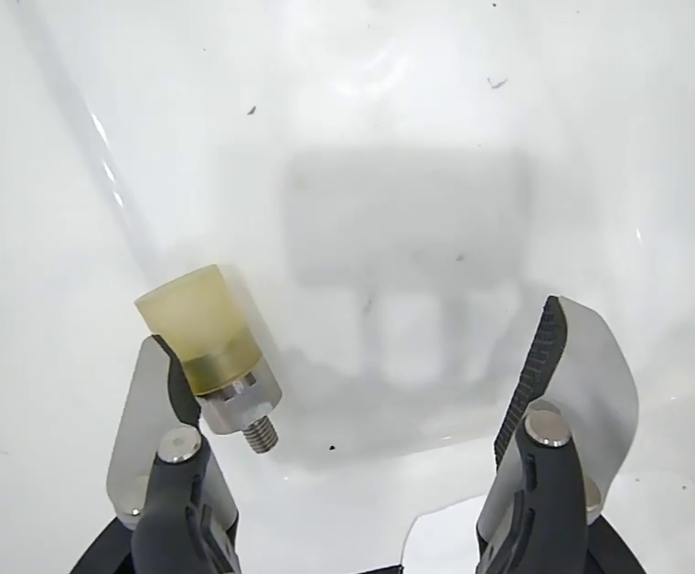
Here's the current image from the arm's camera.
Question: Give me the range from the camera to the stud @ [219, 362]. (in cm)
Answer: Around 12.1 cm.

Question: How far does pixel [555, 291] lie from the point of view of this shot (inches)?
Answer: Around 4.9 in.

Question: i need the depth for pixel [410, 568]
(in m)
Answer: Around 0.168 m.

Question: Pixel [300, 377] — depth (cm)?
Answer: Around 14.7 cm.

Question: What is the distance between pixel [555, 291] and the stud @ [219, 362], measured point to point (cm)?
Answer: Around 9.7 cm.

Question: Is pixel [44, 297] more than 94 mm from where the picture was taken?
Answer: Yes.

